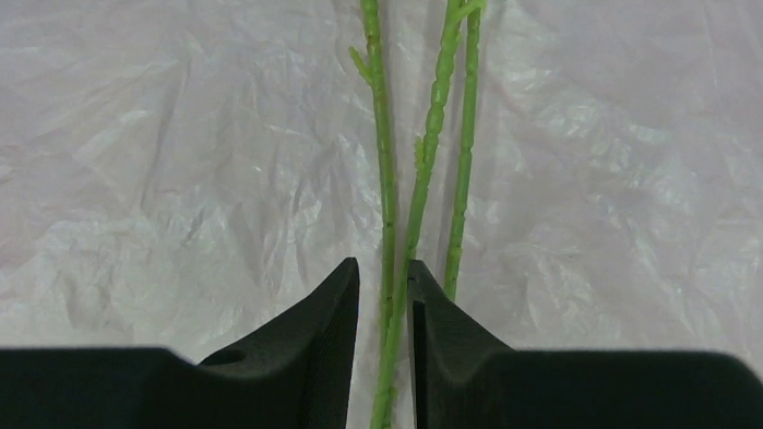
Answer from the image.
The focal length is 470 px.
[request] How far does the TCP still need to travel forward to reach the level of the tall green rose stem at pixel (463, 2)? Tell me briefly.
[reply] 89mm more.
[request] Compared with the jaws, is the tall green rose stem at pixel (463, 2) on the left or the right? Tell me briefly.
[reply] That's right.
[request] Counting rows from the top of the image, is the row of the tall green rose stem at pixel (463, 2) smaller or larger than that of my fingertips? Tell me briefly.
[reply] The row number is smaller for the tall green rose stem at pixel (463, 2).
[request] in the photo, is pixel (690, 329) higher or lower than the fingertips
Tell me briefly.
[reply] Pixel (690, 329) is lower in the photo.
